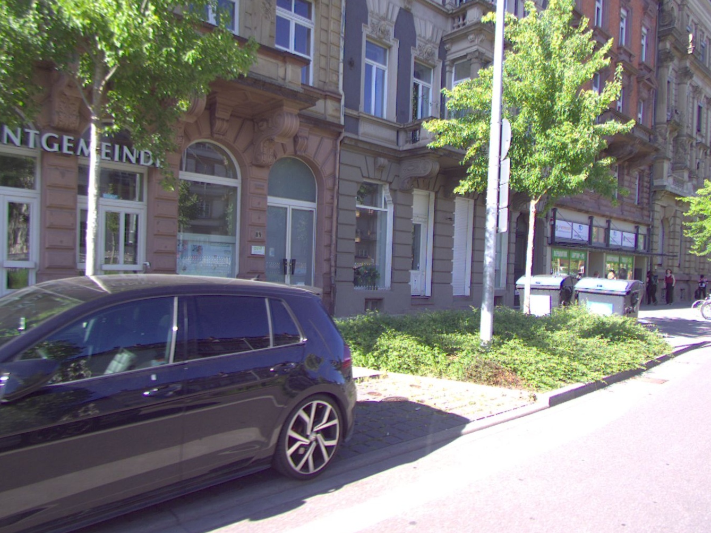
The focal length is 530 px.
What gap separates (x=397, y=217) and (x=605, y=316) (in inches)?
264

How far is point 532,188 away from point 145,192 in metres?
8.84

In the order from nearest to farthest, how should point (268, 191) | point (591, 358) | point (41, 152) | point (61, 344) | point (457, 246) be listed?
point (61, 344) → point (591, 358) → point (41, 152) → point (268, 191) → point (457, 246)

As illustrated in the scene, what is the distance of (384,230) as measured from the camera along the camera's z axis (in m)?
16.4

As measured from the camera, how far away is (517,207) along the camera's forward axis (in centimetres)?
2072

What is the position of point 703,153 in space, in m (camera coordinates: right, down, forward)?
(23.18, -7.26, 37.66)

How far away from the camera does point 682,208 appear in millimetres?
34029

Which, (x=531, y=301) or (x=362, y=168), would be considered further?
(x=362, y=168)

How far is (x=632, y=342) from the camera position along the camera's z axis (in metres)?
9.88

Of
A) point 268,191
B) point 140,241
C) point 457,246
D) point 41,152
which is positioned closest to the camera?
point 41,152

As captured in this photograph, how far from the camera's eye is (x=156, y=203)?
10.7 meters

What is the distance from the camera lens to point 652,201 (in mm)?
31063

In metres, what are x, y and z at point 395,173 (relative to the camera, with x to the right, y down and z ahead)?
(1.15, -2.66, 15.93)

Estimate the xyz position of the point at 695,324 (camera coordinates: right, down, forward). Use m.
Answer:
(10.64, 1.77, 17.53)

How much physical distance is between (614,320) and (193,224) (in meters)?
10.6

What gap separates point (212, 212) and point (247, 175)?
202cm

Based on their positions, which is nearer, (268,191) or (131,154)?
(131,154)

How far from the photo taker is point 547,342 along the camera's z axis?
810 centimetres

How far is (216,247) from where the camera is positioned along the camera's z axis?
12.3 m

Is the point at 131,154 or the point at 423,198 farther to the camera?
the point at 423,198

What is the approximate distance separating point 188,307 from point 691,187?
3747 cm

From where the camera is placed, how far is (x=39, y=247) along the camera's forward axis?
943 cm

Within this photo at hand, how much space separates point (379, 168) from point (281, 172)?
3.31 meters
